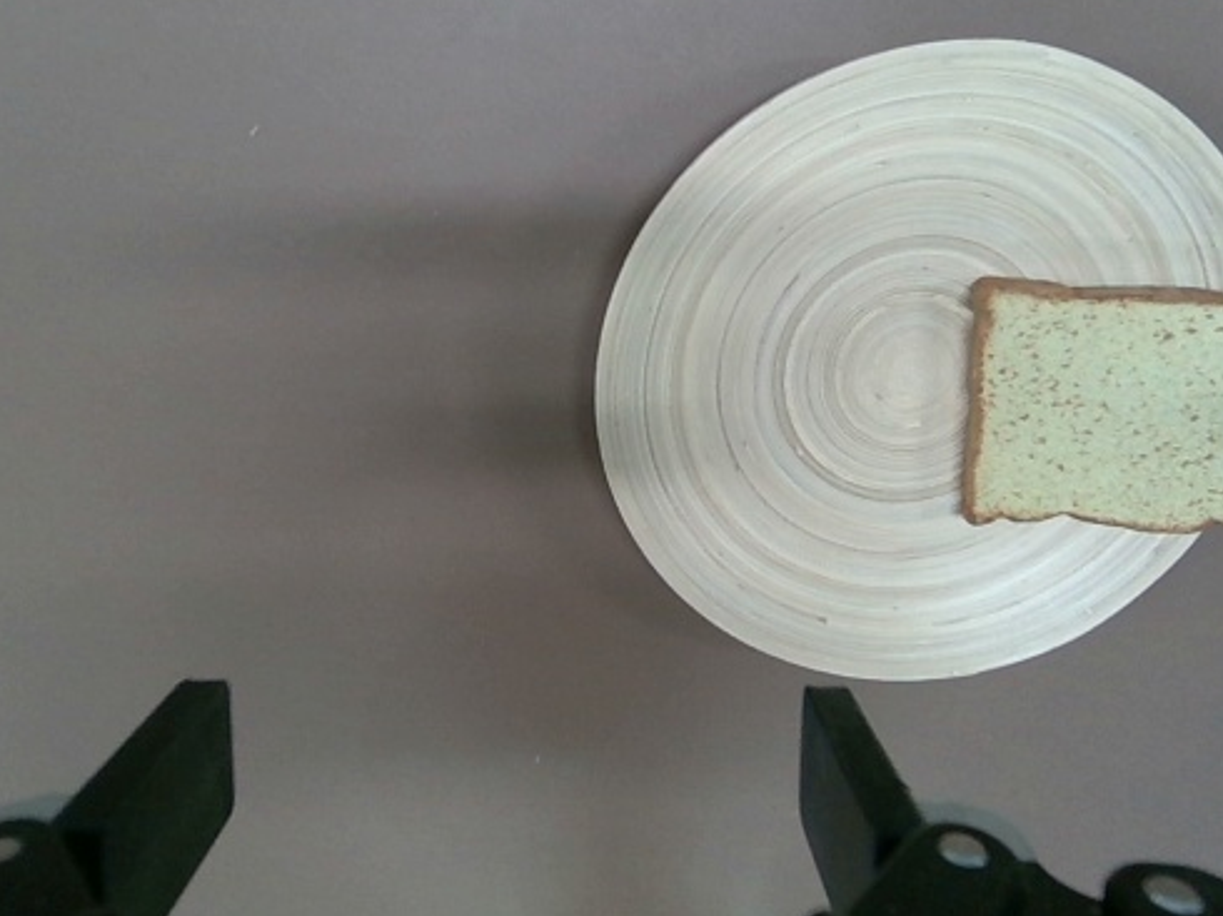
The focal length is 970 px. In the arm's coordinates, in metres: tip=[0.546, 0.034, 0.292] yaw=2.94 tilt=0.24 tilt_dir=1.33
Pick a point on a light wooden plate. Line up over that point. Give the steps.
Light wooden plate: at (824, 405)
Spot straight below the gripper: (564, 263)
Gap right in the picture ≈ 0.122 m
Gap up in the picture ≈ -0.068 m
Picture right, in the arm's axes = (cos(yaw), sin(yaw)) = (cos(2.94), sin(2.94)) = (-0.980, 0.200)
Picture up, in the arm's axes = (-sin(yaw), cos(yaw)) = (-0.200, -0.980)
Move = gap right × picture right + gap up × picture up = 0.122 × (-0.980, 0.200) + (-0.068) × (-0.200, -0.980) = (-0.106, 0.091) m
Target = tip + move = (0.546, 0.034) + (-0.106, 0.091) = (0.440, 0.125) m
Length of the move = √((-0.106)² + 0.091²) = 0.140 m
Lined up already (within 0.02 m)? 0.140 ≥ 0.02, so no
